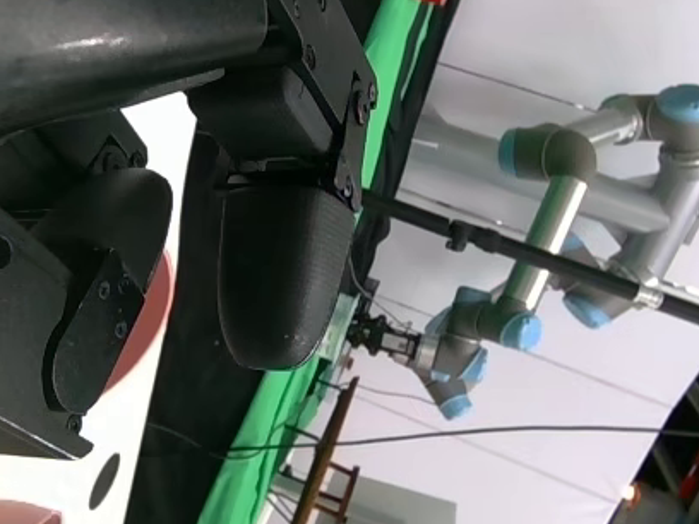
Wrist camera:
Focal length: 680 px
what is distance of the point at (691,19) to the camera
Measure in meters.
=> 2.0
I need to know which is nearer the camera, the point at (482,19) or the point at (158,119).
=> point at (158,119)
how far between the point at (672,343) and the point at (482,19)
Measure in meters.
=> 1.1
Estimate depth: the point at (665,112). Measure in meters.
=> 1.7
